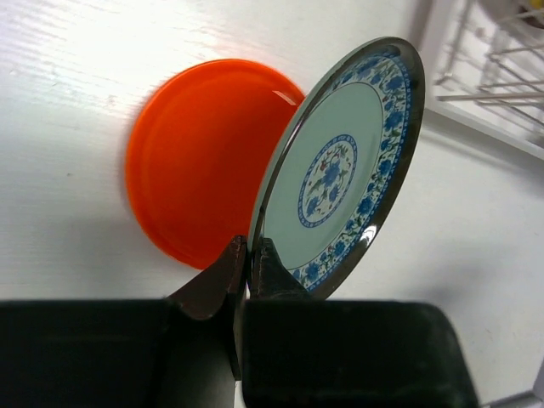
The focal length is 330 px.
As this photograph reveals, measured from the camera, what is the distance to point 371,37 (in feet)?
0.90

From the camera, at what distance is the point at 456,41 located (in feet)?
0.92

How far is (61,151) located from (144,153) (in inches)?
1.89

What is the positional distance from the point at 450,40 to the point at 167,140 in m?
0.24

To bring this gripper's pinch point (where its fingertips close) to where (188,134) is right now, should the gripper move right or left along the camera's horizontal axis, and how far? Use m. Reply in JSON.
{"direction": "left", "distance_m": 0.046}

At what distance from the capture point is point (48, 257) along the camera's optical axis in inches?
8.28

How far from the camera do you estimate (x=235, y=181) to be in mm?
244

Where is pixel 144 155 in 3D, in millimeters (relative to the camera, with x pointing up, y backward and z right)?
(32, -207, -76)

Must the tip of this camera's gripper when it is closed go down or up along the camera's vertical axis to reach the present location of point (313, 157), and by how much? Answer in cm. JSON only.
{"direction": "up", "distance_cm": 4.1}

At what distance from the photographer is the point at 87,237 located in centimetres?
21.8

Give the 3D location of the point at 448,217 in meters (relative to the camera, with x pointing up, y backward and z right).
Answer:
(-0.011, -0.382, 0.211)

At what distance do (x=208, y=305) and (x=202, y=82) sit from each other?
6.78 inches

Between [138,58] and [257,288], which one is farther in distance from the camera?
[138,58]

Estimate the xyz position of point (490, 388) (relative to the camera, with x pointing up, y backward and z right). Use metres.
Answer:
(-0.301, -0.550, 0.375)

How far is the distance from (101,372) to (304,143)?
13.6 centimetres

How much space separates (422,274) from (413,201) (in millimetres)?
98

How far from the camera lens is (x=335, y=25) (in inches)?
10.15

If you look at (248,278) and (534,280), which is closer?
(248,278)

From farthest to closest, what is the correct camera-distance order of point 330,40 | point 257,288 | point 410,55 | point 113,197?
point 330,40, point 113,197, point 410,55, point 257,288

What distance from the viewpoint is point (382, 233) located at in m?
0.34

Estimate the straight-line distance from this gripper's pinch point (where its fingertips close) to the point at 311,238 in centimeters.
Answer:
6.0

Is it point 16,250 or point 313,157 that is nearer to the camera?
point 313,157

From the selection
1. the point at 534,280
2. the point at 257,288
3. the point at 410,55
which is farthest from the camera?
the point at 534,280

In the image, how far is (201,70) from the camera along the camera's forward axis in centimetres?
20.6

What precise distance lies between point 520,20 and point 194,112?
351 millimetres

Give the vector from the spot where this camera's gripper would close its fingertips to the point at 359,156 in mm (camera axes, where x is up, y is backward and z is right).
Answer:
(47, -48, 61)

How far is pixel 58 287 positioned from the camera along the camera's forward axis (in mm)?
217
